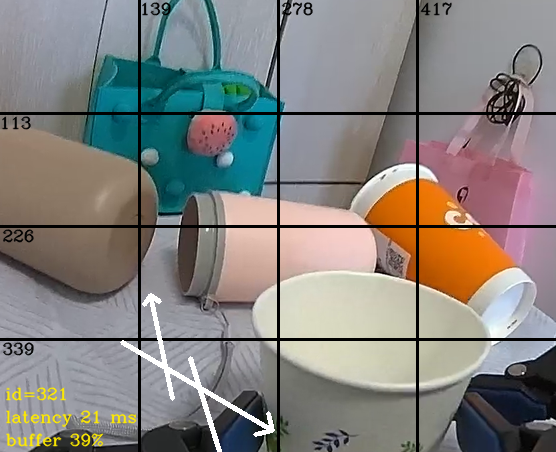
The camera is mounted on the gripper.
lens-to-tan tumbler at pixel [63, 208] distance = 236 mm
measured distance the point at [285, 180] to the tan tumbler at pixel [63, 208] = 896 mm
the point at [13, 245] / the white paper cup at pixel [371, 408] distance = 224 mm
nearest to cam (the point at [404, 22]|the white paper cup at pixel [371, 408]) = The white paper cup at pixel [371, 408]
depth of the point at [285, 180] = 1119 mm
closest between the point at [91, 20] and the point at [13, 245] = The point at [13, 245]
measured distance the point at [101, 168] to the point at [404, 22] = 1016 mm
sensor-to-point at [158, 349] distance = 236 mm
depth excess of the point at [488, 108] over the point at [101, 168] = 640 mm
